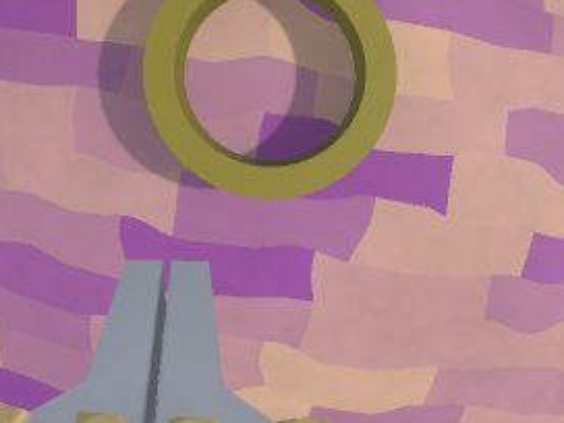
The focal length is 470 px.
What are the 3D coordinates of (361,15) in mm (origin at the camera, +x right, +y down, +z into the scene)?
(33, -75, 173)

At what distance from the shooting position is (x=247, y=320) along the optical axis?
22.5 centimetres

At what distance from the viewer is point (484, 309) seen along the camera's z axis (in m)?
0.227

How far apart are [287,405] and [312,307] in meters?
0.058

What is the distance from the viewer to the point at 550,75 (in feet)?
0.667

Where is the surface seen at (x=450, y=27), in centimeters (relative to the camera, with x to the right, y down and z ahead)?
(8.1, -8.1, 19.8)

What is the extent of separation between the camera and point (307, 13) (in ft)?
0.640

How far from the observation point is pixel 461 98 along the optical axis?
20.5cm

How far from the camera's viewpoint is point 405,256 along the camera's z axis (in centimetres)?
22.0

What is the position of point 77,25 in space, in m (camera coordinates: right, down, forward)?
(-0.093, -0.086, 0.192)

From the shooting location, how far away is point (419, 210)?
215 millimetres

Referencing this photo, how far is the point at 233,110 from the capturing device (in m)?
0.203

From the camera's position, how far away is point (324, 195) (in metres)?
0.212
